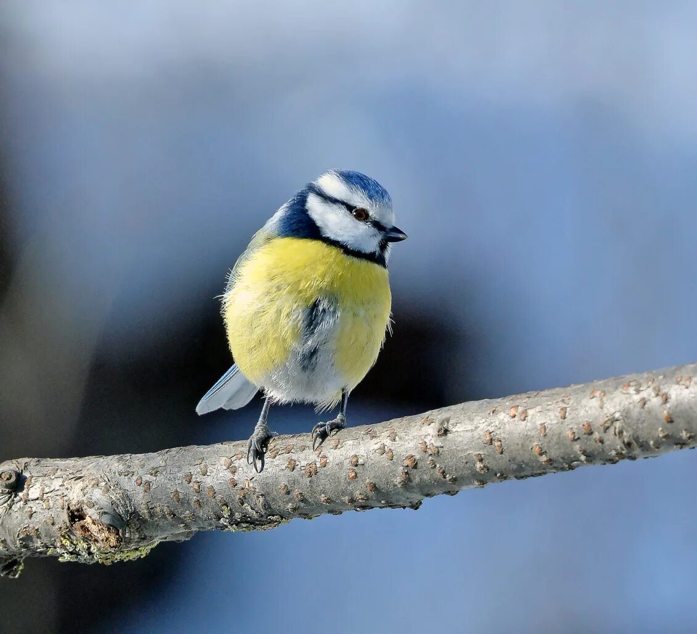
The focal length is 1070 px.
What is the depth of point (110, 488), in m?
0.30
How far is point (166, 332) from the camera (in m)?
0.42
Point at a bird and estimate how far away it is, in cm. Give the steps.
Pixel: (309, 303)
Endpoints: (248, 462), (359, 173)
Apparent span = sqrt((359 - 248)**2 + (462 - 173)**2) = 310 px
Physical span ~ 9.6 cm
Distance from the camera = focal length * physical span / apparent span = 1070 * 9.6 / 310 = 33.1 cm
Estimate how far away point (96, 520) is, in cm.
29.8
